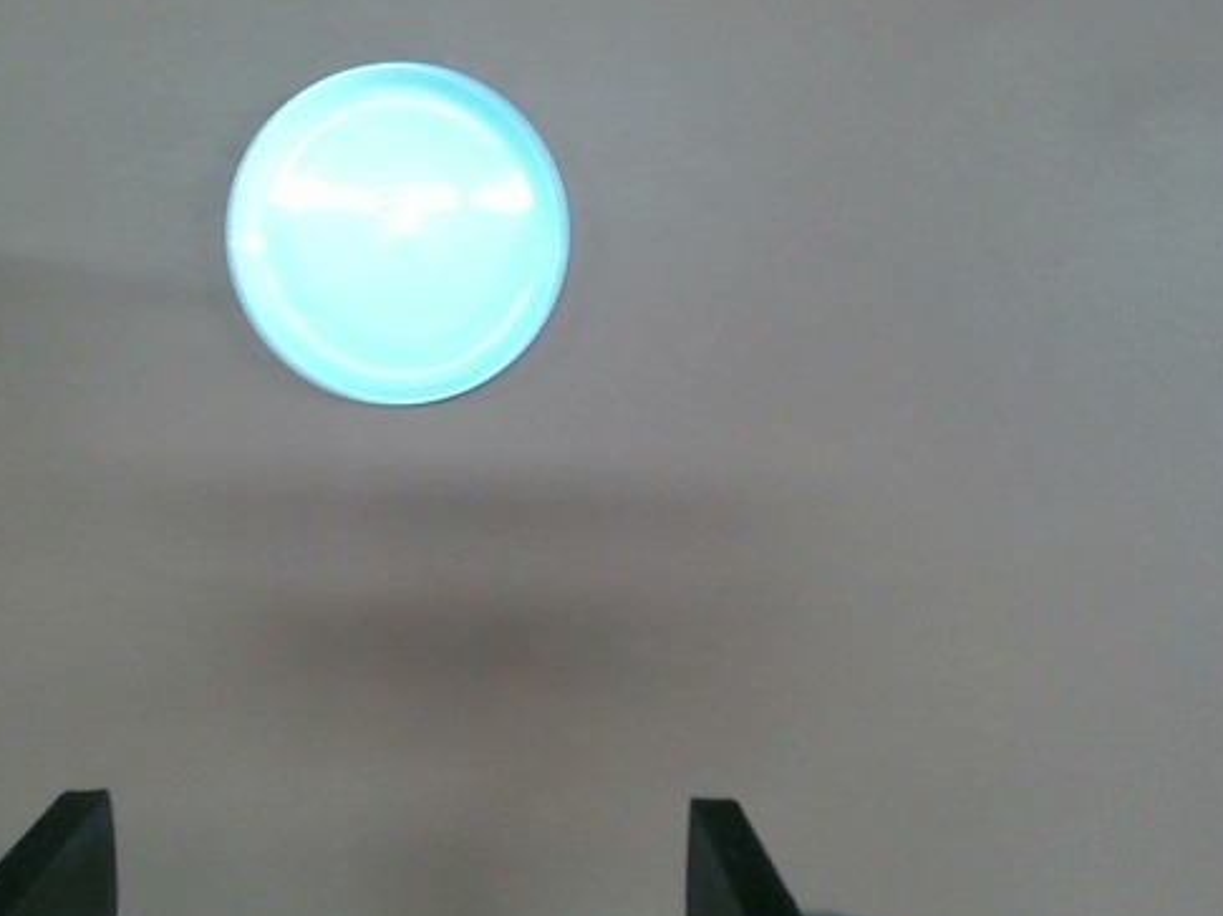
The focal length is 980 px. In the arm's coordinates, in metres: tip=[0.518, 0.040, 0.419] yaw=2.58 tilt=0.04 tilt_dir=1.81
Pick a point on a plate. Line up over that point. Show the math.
Plate: at (399, 213)
Where the gripper would land: (428, 465)
Error right in the image: about -0.013 m
Error up in the image: about 0.147 m
Image right, in the arm's axes = (cos(yaw), sin(yaw)) = (cos(2.58), sin(2.58)) = (-0.846, 0.533)
Image up, in the arm's axes = (-sin(yaw), cos(yaw)) = (-0.533, -0.846)
Move = error right * image right + error up * image up = -0.013 * (-0.846, 0.533) + 0.147 * (-0.533, -0.846) = (-0.067, -0.131) m
Target = tip + move = (0.518, 0.040) + (-0.067, -0.131) = (0.451, -0.091) m
Length of the move = sqrt((-0.067)^2 + (-0.131)^2) = 0.147 m
Lined up before moving (within 0.02 m)? 0.147 >= 0.02, so no
